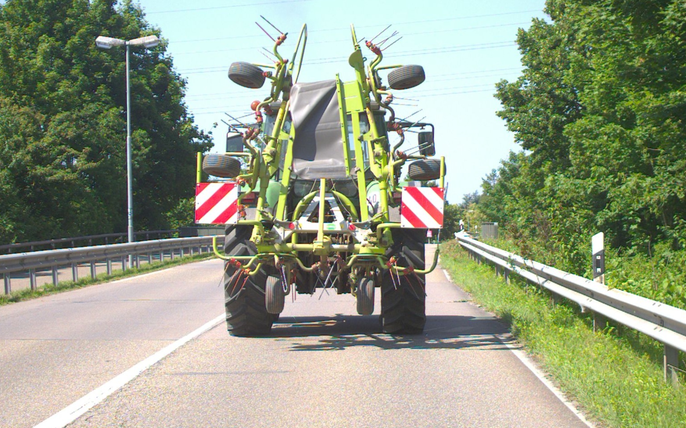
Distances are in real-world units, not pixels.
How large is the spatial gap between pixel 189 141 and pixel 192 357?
53443mm

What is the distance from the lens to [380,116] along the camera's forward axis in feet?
52.5

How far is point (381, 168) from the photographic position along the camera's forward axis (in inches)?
619

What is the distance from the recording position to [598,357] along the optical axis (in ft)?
44.7

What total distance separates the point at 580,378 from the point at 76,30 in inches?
2128

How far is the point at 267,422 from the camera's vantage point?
35.4ft

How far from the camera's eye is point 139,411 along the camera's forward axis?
1145 centimetres

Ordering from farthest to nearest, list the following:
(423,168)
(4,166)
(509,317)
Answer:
(4,166) > (509,317) > (423,168)

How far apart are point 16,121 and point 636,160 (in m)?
21.5

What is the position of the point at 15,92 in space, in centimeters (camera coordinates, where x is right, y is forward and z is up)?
(-1210, 5748, 446)

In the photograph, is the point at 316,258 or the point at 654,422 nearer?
the point at 654,422

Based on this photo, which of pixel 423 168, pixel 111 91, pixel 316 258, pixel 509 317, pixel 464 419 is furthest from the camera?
pixel 111 91

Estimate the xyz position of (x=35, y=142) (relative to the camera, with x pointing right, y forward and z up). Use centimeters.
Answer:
(-1060, 5363, 245)

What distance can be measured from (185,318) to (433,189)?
5.76 meters

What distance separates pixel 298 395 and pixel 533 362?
3.39 m

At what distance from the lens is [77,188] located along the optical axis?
55026mm

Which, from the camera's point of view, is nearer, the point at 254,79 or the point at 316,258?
the point at 254,79

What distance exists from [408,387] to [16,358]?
469cm

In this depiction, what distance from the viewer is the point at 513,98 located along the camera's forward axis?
157 feet

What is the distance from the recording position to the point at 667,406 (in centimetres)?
1045

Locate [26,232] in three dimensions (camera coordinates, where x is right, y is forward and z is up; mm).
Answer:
(-9861, 48318, -580)

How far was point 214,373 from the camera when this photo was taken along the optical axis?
46.3 feet
